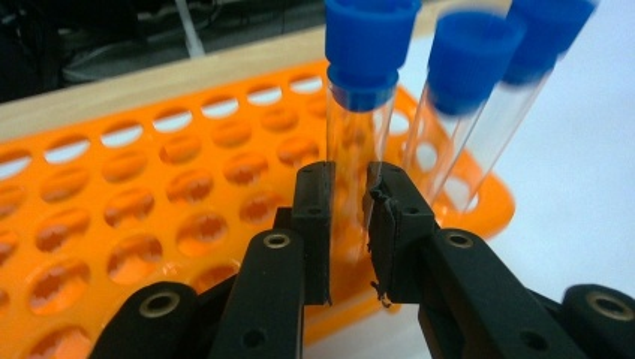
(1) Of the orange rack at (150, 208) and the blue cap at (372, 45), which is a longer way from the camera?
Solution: The orange rack, I'd say.
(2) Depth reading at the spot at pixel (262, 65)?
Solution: Roughly 30.8 cm.
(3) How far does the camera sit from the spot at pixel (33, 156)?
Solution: 13.8 cm from the camera.
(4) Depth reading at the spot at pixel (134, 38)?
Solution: 132.3 cm from the camera.
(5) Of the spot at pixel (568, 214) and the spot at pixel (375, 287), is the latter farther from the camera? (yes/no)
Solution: no
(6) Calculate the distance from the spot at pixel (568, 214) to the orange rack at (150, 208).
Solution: About 20.2 cm, straight-line.
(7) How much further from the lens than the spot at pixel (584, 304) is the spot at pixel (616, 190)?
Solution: 12.5 cm more distance.
